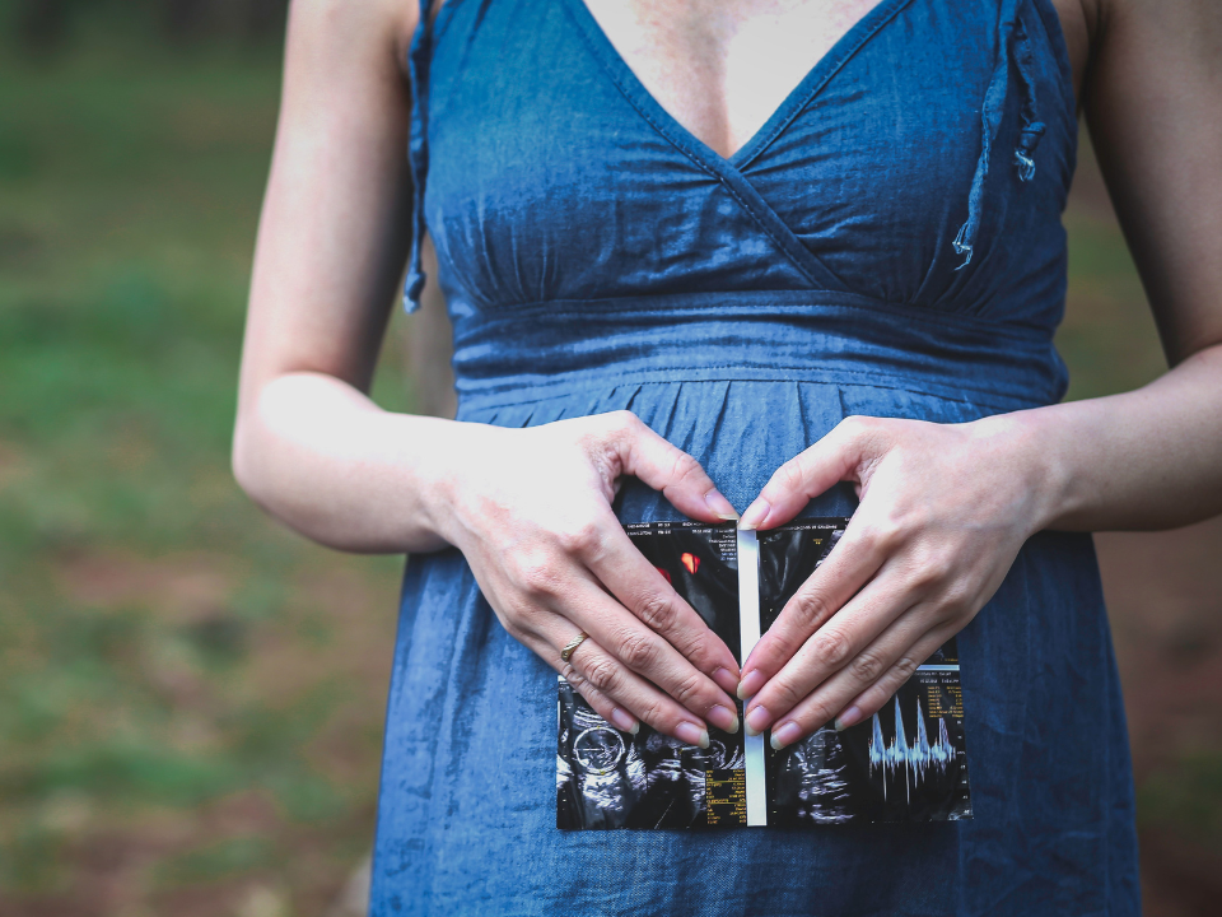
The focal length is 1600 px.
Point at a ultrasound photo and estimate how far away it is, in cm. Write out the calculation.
Pixel: (742, 764)
Edge pixels: (559, 696), (964, 738)
Span in the image = sqrt((964 - 559)**2 + (738 - 696)**2) = 407 px
True span ~ 17.0 cm
Depth = focal length * true span / span in the image = 1600 * 17.0 / 407 = 66.8 cm
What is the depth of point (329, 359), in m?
0.821
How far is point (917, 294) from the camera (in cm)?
71.5
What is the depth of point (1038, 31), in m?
0.726
